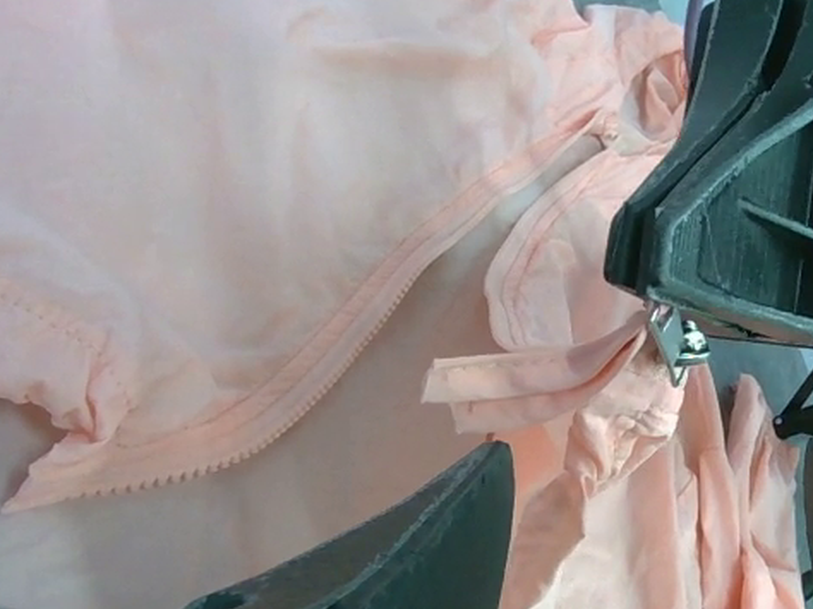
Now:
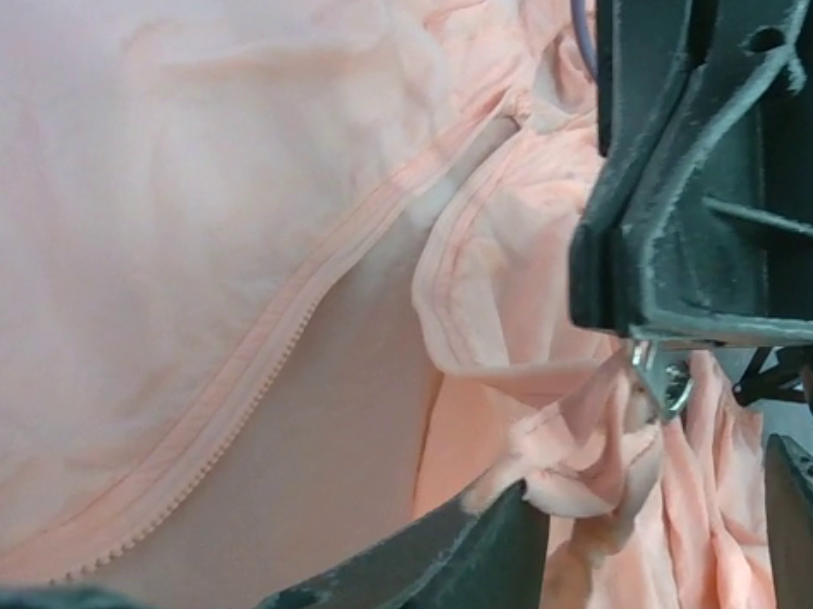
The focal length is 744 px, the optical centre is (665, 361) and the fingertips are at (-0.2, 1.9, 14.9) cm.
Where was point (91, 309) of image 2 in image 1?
[236, 248]
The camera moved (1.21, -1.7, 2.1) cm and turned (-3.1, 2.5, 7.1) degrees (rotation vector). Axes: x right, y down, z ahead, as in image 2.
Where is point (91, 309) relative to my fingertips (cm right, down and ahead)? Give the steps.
Same point in image 1: (236, 248)
Lens distortion: small
With the camera's turn undone = (236, 248) rotated by (3.1, -2.5, -7.1) degrees = (174, 261)
Shift in x = 174 - 91 = 83 px
Pixels from centre = 174 - 665 = -491 px
Depth = (focal length · move right - pixels from centre · move ahead) / shift = (744 · 1.21 - (-491) · 2.1) / 83 = (900.24 - (-1031.1)) / 83 = 1931.34 / 83 = 23.3 cm
Right of the camera ≈ -18.2 cm
Down from the camera ≈ -1.6 cm
From the fingertips = (right, down, depth) - fingertips = (-18.2, -1.6, 23.3) - (-0.2, 1.9, 14.9) = (-18.0, -3.5, 8.4) cm
Would the fingertips close on that exact spot? no
